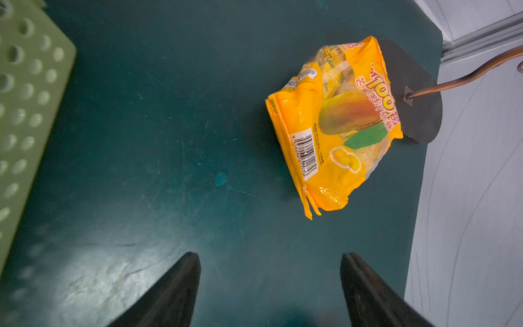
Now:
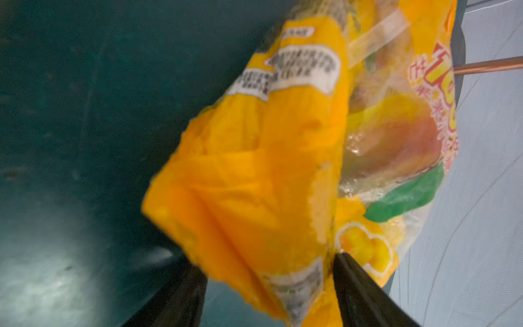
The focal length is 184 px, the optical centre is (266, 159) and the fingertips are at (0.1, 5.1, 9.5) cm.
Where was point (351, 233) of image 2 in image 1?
[338, 152]
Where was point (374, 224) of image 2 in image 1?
[349, 149]
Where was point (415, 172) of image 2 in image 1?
[365, 125]
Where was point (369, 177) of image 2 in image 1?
[342, 126]
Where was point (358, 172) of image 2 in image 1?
[336, 123]
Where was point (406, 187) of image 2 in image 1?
[362, 133]
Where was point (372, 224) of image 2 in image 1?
[348, 149]
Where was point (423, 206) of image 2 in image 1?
[375, 144]
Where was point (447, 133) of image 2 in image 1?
[383, 109]
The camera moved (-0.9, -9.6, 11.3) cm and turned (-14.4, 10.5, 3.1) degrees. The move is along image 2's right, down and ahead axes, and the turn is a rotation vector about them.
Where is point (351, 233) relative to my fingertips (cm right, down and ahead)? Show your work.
Match in image 1: (338, 152)
Lens distortion: small
Without the rotation = (338, 152) rotated by (14.4, -10.5, -3.1) degrees = (302, 103)
Shift in y = 103 - 233 = -130 px
Pixels from centre = 103 - 159 = -56 px
Depth = (focal length · move down - pixels from centre · move ahead) / shift = (184 · (-9.6) - (-56) · 11.3) / (-130) = (-1766.4 - (-632.8)) / (-130) = -1133.6 / (-130) = 8.7 cm
Right of the camera ≈ 4.0 cm
Down from the camera ≈ 3.3 cm
From the fingertips = (right, down, depth) - fingertips = (4.0, 3.3, 8.7) - (0.1, 5.1, 9.5) = (3.9, -1.8, -0.8) cm
Is that point where the fingertips would close? no
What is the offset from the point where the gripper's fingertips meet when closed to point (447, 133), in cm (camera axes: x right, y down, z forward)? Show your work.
Match in image 1: (383, 109)
Lens distortion: small
Without the rotation = (383, 109) rotated by (14.4, -10.5, -3.1) degrees = (345, 57)
Shift in x = 345 - 447 = -102 px
Pixels from centre = 345 - 266 = 79 px
Depth = (focal length · move right - pixels from centre · move ahead) / shift = (184 · (-0.9) - 79 · 11.3) / (-102) = (-165.6 - 892.7) / (-102) = -1058.3 / (-102) = 10.4 cm
Right of the camera = (x - centre x) · depth / focal length = (447 - 266) · 10.4 / 184 = 10.2 cm
Down from the camera = (y - centre y) · depth / focal length = (133 - 159) · 10.4 / 184 = -1.5 cm
From the fingertips = (right, down, depth) - fingertips = (10.2, -1.5, 10.4) - (0.1, 5.1, 9.5) = (10.1, -6.6, 0.9) cm
Is that point where the fingertips would close? no
